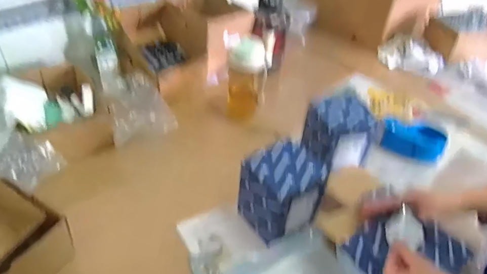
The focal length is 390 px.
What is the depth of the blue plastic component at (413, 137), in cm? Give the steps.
Endpoints: (382, 133), (446, 147)
Real span ~ 14.5 cm
Span in the image = sqrt((446 - 382)**2 + (147 - 133)**2) = 66 px
Depth = focal length * real span / span in the image = 390 * 14.5 / 66 = 85.7 cm
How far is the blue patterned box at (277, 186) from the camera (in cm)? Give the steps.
Endpoints: (279, 141), (279, 238)
Real span ~ 16.9 cm
Span in the image = 238 - 141 = 97 px
Depth = focal length * real span / span in the image = 390 * 16.9 / 97 = 67.9 cm
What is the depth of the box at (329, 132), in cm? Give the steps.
Endpoints: (338, 93), (338, 167)
Real span ~ 15.3 cm
Span in the image = 167 - 93 = 74 px
Depth = focal length * real span / span in the image = 390 * 15.3 / 74 = 80.6 cm
